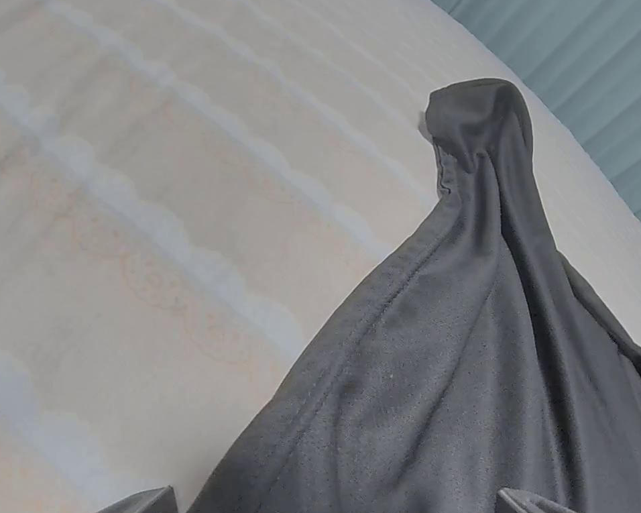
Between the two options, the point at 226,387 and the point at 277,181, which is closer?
the point at 226,387

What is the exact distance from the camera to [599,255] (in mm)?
406

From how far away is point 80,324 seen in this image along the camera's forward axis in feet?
0.32

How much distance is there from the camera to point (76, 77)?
15.6cm

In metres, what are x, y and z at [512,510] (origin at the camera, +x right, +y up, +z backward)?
(0.050, -0.063, -0.066)

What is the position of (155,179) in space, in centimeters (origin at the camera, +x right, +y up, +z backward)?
(-7.0, 3.5, -14.3)

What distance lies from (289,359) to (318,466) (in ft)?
0.13

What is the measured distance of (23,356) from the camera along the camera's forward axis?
8.5 centimetres

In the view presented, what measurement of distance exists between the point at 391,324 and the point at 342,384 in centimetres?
3.9

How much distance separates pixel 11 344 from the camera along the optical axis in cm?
8.5

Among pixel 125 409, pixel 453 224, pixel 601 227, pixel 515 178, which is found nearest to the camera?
pixel 125 409

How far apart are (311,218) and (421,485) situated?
125 millimetres

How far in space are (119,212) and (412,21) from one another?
664mm

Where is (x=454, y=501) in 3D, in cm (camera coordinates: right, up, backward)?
(5.1, -9.1, -10.5)

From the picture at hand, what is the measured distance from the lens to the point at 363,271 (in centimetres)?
16.3

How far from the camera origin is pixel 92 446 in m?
0.08

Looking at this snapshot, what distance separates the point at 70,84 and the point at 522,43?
5.354 feet

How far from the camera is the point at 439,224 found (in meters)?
0.21

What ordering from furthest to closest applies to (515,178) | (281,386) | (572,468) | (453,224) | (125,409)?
(515,178), (453,224), (572,468), (281,386), (125,409)

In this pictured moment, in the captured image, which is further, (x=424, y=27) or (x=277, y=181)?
(x=424, y=27)

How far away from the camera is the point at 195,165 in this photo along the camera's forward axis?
0.16m

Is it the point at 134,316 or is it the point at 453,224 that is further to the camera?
the point at 453,224

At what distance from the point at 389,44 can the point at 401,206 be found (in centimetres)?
30.8
